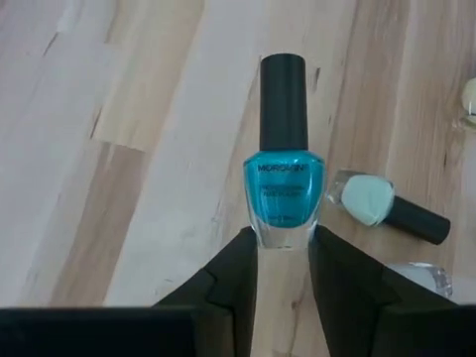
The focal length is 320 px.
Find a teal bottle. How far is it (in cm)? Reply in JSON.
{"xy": [284, 172], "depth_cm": 10.2}
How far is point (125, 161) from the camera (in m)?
0.185
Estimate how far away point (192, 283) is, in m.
0.066
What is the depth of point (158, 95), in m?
0.195
